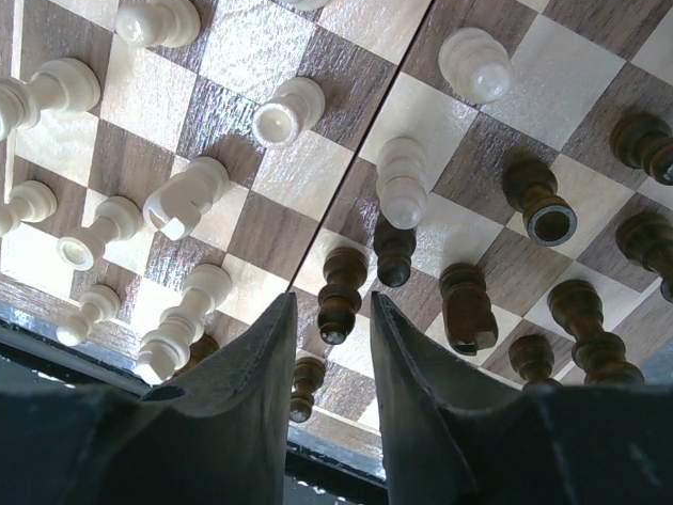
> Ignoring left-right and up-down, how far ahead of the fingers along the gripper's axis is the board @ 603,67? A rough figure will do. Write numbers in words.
forty-four millimetres
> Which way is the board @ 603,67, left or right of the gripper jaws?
right
